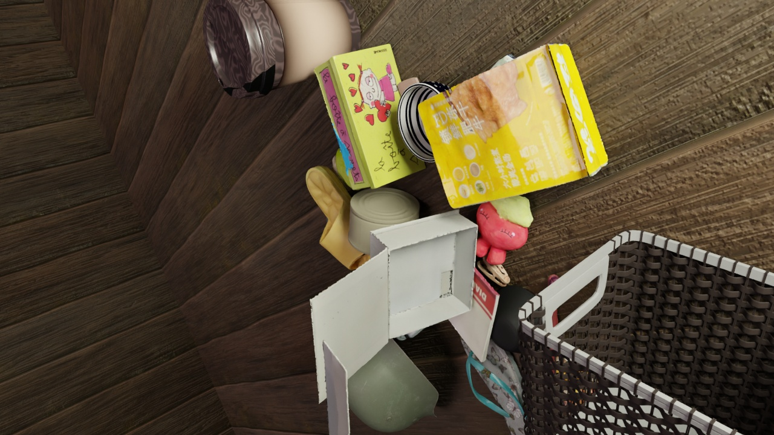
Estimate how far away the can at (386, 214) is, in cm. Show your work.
Edge pixels: (349, 217), (419, 217)
Actual span ≈ 12.6 cm
Apparent span = 419 - 349 = 70 px
Focal length ≈ 550 px
Distance from the camera = focal length · actual span / apparent span = 550 · 12.6 / 70 = 99.0 cm
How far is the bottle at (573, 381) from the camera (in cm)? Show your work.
Edge pixels: (554, 353), (588, 407)
Actual span ≈ 9.4 cm
Apparent span = √((588 - 554)² + (407 - 353)²) = 64 px
Distance from the camera = focal length · actual span / apparent span = 550 · 9.4 / 64 = 80.8 cm
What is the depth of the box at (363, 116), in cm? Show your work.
Edge pixels: (349, 52), (386, 184)
Actual span ≈ 23.2 cm
Apparent span = √((386 - 349)² + (184 - 52)²) = 137 px
Distance from the camera = focal length · actual span / apparent span = 550 · 23.2 / 137 = 93.1 cm
